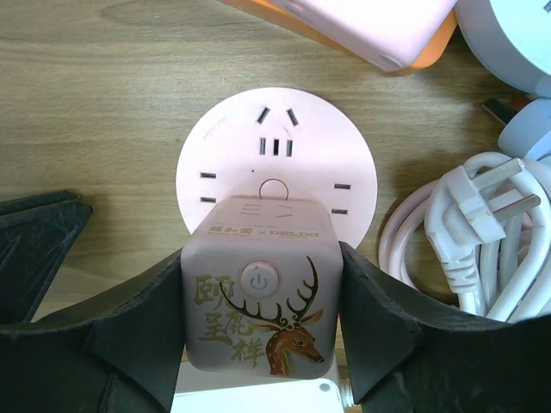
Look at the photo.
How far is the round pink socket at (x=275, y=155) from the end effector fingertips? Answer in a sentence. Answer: The fingertips are 4.6 centimetres from the round pink socket at (x=275, y=155).
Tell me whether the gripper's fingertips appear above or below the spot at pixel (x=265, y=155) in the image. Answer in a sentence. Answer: The gripper's fingertips appear below the spot at pixel (x=265, y=155) in the image.
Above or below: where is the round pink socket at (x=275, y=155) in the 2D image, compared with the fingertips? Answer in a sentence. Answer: The round pink socket at (x=275, y=155) appears above the fingertips in the 2D image.
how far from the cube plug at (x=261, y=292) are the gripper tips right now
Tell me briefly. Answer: 3.6 centimetres from the fingertips.
